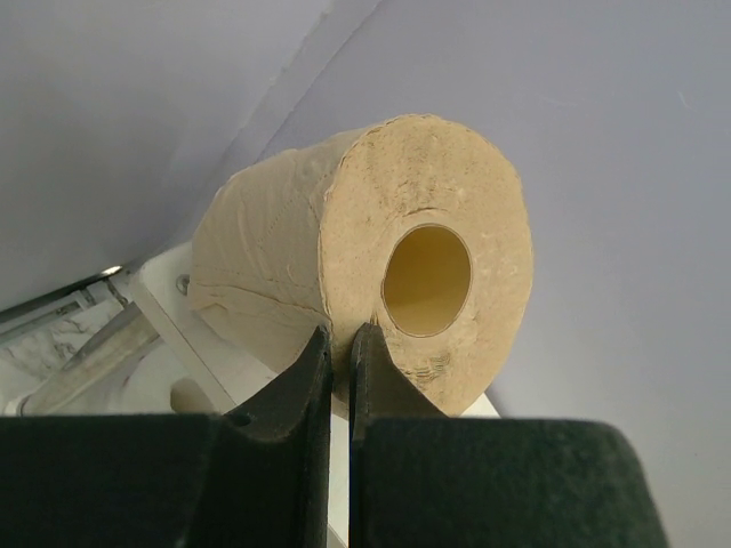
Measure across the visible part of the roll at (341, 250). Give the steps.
Physical span ≈ 14.4 cm
Endpoints: (196, 230), (531, 277)
Apparent span = sqrt((531 - 196)^2 + (277 - 230)^2) = 338 px
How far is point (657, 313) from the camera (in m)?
0.33
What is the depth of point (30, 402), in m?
0.37
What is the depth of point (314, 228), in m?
0.12
